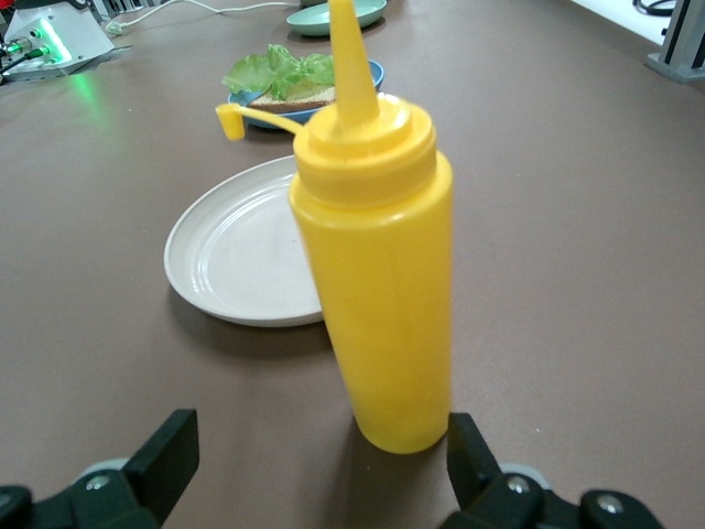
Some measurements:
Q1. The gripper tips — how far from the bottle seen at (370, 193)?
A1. 9.9 centimeters.

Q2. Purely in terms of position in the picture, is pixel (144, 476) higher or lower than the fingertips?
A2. Lower.

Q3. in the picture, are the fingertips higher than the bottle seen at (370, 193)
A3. No.

